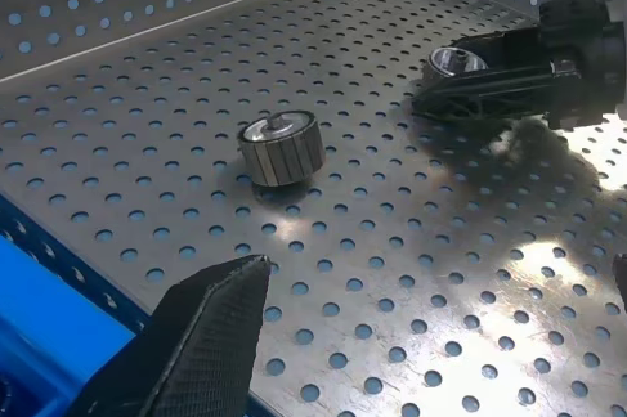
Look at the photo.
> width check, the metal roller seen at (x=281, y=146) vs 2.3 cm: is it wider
yes
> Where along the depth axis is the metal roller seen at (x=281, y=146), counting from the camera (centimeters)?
Depth: 21.9 cm.
